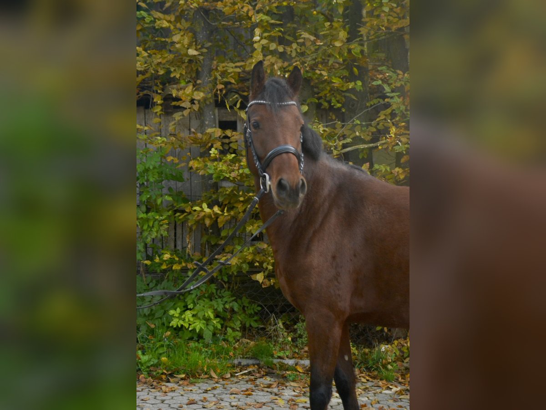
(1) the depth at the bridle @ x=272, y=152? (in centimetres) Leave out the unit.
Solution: 375
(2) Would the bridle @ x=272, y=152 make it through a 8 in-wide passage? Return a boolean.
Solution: False
